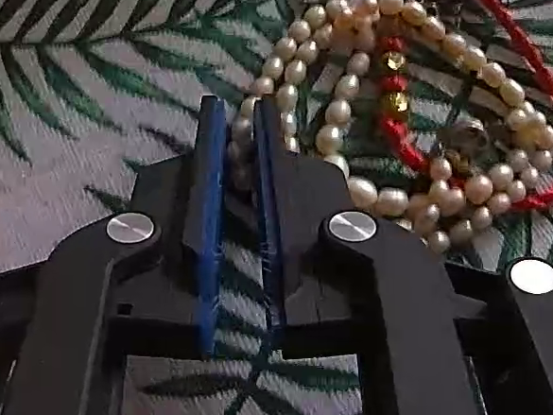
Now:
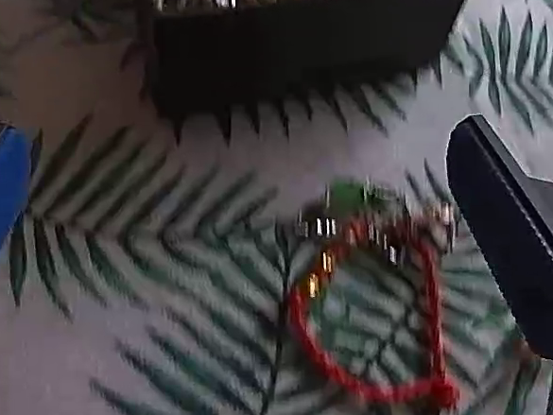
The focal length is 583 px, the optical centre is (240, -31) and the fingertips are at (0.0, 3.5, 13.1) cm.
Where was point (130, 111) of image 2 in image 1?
out of view
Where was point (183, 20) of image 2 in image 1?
out of view
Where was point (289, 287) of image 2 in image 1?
[304, 73]
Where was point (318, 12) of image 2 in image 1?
out of view
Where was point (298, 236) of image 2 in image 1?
[305, 4]
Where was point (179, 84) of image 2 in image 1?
out of view
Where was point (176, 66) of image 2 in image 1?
out of view
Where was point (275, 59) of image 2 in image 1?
out of view
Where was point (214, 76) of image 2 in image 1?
out of view
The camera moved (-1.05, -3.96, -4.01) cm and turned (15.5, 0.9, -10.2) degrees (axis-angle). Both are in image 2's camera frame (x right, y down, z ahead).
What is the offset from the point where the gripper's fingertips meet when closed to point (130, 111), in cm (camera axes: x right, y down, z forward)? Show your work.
Same point in image 1: out of view, so can't triangulate
Depth ≈ 21.8 cm
Right of the camera ≈ -4.2 cm
Down from the camera ≈ 5.5 cm
Offset = (right, down, depth) - fingertips = (-4.2, 5.5, 21.8) - (0.0, 3.5, 13.1) = (-4.2, 2.0, 8.7) cm
Between the fingers? no
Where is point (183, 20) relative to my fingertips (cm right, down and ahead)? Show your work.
Same point in image 1: out of view, so can't triangulate
Depth ≈ 18.5 cm
Right of the camera = (x - centre x) · depth / focal length = (183 - 240) · 18.5 / 583 = -1.8 cm
Down from the camera = (y - centre y) · depth / focal length = (20 - (-31)) · 18.5 / 583 = 1.6 cm
Offset = (right, down, depth) - fingertips = (-1.8, 1.6, 18.5) - (0.0, 3.5, 13.1) = (-1.8, -1.9, 5.4) cm
Between the fingers? no
